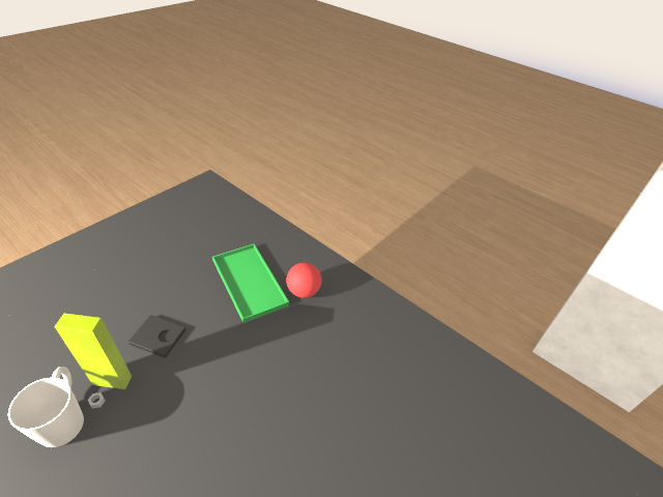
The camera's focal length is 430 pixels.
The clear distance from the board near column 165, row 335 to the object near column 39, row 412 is 96 mm.
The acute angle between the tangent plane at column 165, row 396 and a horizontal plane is 0°.
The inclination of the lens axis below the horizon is 44°.
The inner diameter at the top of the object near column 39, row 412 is 70 mm.
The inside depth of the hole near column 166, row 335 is 6 mm.
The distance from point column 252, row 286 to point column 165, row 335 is 181 mm.
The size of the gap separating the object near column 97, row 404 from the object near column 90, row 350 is 14 mm.
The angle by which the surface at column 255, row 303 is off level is 0°.
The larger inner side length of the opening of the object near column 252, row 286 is 172 mm.
